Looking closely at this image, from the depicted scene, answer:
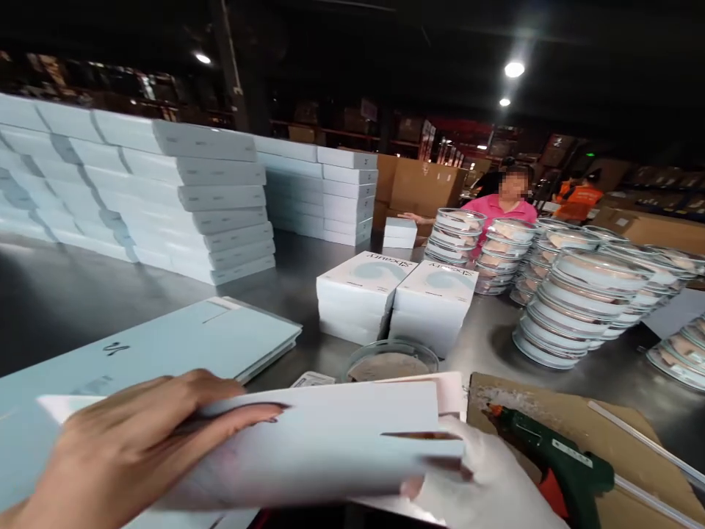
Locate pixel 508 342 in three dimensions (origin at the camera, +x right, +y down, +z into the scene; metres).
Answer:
(0.389, 0.269, 0.507)

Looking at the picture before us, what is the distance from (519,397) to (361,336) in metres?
0.337

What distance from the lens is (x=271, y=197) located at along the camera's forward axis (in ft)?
3.807

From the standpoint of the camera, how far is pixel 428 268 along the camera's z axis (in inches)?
19.45

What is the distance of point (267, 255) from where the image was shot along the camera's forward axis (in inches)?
34.31

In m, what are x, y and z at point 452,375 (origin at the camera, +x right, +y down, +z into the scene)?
(0.073, 0.112, 0.161)

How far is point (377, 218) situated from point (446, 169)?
0.896 m

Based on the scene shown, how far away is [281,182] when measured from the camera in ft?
3.478

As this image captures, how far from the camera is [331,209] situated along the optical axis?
104.1cm

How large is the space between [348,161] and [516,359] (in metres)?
0.962

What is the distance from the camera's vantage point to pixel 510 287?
2.203ft

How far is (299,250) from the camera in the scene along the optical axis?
135.0 centimetres

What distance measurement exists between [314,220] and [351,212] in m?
0.204

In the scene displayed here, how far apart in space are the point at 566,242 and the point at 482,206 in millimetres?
815

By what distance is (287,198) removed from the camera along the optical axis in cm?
111.4

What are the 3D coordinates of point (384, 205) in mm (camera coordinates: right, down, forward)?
(321, -769, 2339)

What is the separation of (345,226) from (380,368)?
31.71 inches

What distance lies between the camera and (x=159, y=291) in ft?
3.044
